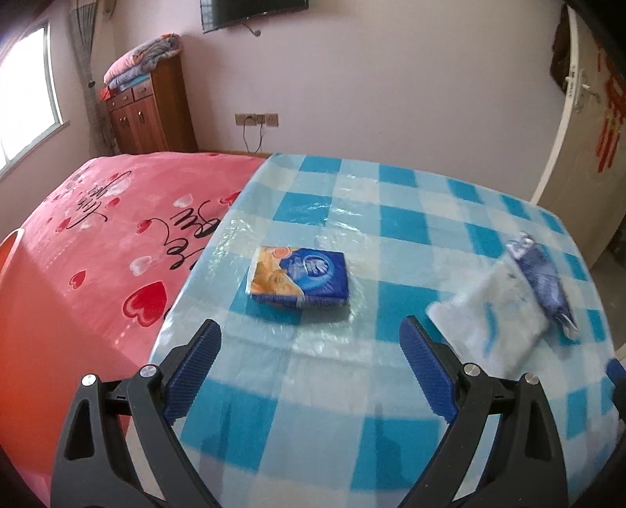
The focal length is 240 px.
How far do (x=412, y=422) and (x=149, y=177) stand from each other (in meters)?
0.78

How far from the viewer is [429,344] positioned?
0.275 feet

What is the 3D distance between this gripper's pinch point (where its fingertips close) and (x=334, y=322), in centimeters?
4.8

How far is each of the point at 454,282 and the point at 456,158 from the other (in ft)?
4.16

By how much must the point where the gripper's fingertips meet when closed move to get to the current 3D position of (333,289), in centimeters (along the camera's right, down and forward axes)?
(1.7, -1.0, 4.1)

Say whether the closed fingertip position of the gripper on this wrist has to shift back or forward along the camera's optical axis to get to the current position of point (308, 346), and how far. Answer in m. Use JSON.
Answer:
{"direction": "forward", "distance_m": 0.029}

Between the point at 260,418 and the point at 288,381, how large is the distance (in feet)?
0.10

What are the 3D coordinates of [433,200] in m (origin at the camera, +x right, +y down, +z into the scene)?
(0.164, -0.072, 0.281)

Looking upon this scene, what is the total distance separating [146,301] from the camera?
315 mm

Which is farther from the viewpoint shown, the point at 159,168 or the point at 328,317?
the point at 159,168

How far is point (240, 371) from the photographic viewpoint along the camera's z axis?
0.478ft

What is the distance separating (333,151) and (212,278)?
54.36 inches

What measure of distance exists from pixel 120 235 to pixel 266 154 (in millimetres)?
1346

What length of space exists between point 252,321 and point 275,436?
0.283 ft

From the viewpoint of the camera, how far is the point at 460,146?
1.03m

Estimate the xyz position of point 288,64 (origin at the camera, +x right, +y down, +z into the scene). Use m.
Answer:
(-0.119, -1.090, 1.051)

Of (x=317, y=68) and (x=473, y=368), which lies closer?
(x=473, y=368)

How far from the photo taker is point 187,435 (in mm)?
110

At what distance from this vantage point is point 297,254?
0.644 feet

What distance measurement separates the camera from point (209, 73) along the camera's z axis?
120.6 centimetres

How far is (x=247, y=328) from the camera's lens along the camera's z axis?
0.17 meters

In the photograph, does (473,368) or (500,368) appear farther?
(500,368)

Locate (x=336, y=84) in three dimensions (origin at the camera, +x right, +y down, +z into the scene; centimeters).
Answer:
(14.7, -93.3, 106.3)

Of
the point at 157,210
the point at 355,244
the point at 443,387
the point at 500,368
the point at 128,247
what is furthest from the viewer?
the point at 157,210

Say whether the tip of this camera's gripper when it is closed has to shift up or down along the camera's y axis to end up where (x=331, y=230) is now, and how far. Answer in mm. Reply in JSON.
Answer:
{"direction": "up", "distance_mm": 59}

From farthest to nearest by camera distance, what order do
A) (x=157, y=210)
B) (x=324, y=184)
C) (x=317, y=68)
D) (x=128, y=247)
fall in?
(x=317, y=68) → (x=157, y=210) → (x=128, y=247) → (x=324, y=184)

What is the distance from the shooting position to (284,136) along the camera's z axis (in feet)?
4.70
